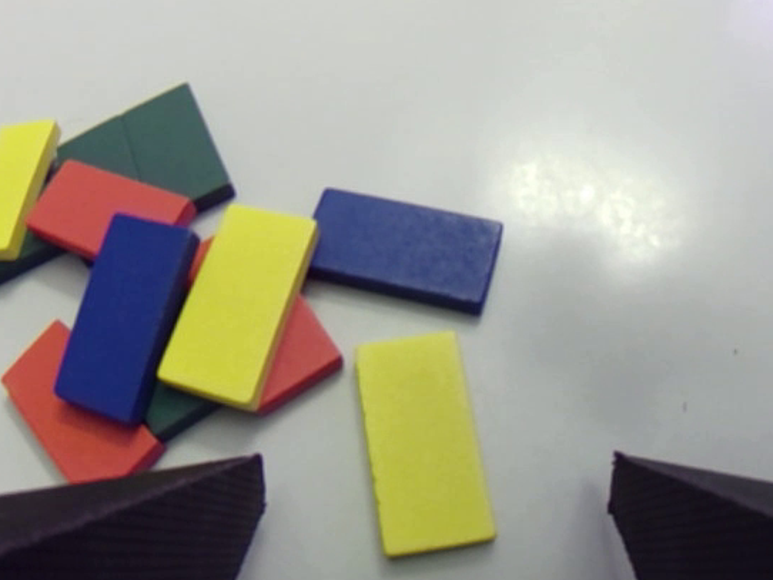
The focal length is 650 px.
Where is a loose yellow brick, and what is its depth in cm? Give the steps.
Pixel: (421, 445)
Edge pixels: (407, 336), (440, 550)
Size in pixels = sqrt((440 - 407)^2 + (550 - 336)^2) = 217 px
True size ≈ 4.2 cm
Depth = focal length * true size / size in pixels = 650 * 4.2 / 217 = 12.6 cm
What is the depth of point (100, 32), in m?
0.184
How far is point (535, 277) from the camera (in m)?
0.142
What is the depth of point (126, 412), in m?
0.116
